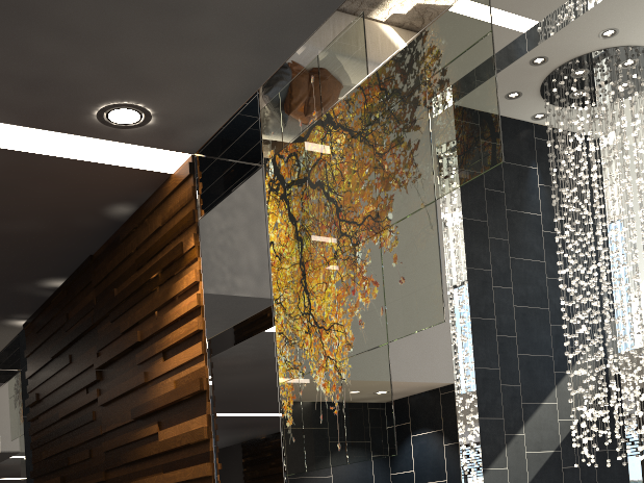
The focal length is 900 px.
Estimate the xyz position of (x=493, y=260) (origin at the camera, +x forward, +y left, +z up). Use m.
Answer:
(10.47, -1.93, -0.23)

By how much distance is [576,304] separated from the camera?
1007 cm

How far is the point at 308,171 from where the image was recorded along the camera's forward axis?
5408 mm

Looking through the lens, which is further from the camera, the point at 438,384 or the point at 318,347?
the point at 438,384

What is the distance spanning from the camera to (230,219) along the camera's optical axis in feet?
12.1

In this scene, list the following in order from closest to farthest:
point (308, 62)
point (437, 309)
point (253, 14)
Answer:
1. point (253, 14)
2. point (308, 62)
3. point (437, 309)

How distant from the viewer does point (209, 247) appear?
11.8 feet

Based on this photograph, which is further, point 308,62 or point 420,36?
point 420,36

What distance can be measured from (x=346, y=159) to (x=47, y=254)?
1.64 meters

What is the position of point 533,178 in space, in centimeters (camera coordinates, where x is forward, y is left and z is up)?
(1116, -247, 69)

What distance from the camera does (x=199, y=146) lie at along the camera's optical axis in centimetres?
364

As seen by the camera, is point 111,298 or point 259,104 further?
point 111,298

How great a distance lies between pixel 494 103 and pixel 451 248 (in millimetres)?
6161

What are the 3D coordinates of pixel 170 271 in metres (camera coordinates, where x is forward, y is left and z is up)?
(3.79, 0.62, -0.12)

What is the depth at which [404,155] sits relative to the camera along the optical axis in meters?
4.61

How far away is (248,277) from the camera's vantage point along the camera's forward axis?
12.0ft

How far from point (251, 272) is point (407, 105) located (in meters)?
1.40

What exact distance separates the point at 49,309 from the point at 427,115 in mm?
2493

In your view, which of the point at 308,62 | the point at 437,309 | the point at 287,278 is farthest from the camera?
the point at 287,278

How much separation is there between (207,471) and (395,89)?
226 centimetres

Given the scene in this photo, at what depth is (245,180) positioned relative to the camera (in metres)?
3.79

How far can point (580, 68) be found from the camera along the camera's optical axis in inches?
404

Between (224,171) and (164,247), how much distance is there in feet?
1.35
